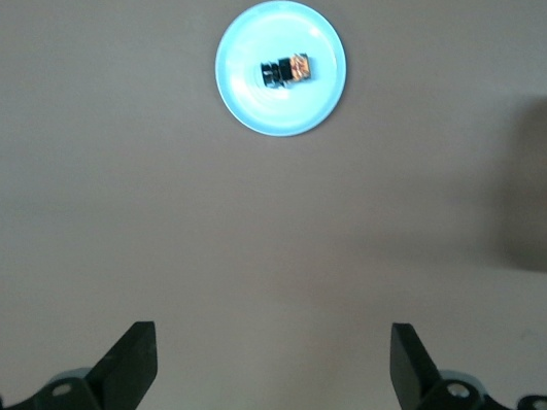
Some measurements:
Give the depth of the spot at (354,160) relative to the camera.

58.6 centimetres from the camera.

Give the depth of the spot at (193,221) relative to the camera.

64.1 centimetres from the camera.

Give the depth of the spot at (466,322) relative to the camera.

60.8 centimetres from the camera.

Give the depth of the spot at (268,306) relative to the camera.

65.0 centimetres from the camera.

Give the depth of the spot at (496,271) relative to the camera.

58.6 centimetres from the camera.

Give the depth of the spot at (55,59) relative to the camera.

62.2 centimetres from the camera.

